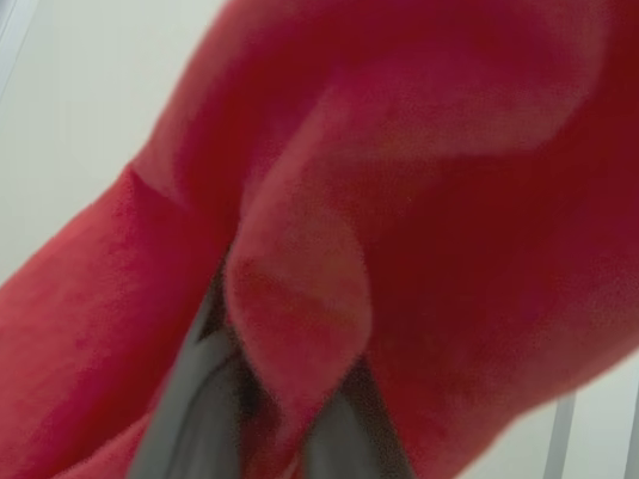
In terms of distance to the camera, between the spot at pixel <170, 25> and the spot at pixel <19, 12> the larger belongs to the spot at pixel <170, 25>.
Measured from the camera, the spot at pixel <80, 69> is 0.519 metres away.
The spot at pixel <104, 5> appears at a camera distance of 0.527 metres.
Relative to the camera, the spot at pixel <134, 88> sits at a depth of 0.552 metres.
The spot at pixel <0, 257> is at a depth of 0.488 metres.
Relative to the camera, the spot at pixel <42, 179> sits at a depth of 0.505 metres.
